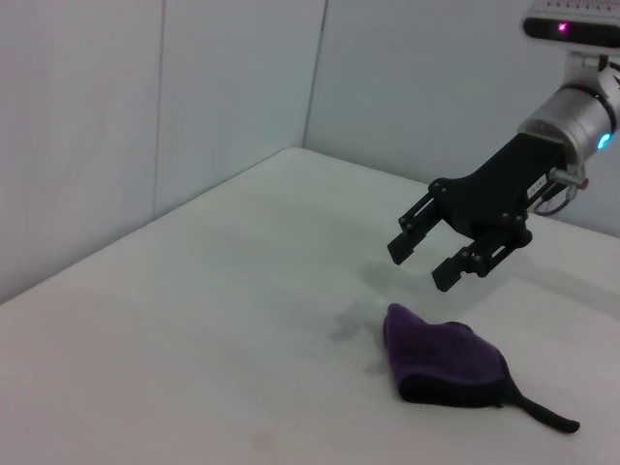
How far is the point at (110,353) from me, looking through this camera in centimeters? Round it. around 46 centimetres
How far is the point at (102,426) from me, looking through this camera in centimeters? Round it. around 39 centimetres
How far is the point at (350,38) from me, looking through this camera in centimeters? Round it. around 89 centimetres
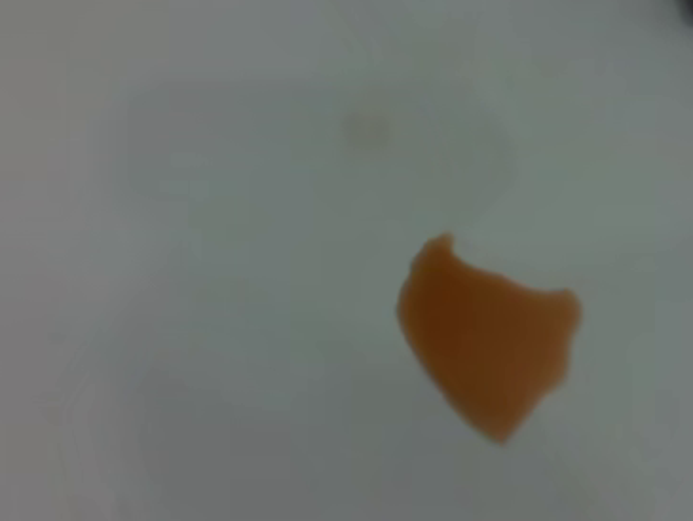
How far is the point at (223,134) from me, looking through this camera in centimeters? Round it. around 31 centimetres
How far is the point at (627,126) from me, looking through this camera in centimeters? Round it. around 33 centimetres
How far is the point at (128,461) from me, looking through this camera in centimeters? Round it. around 25 centimetres
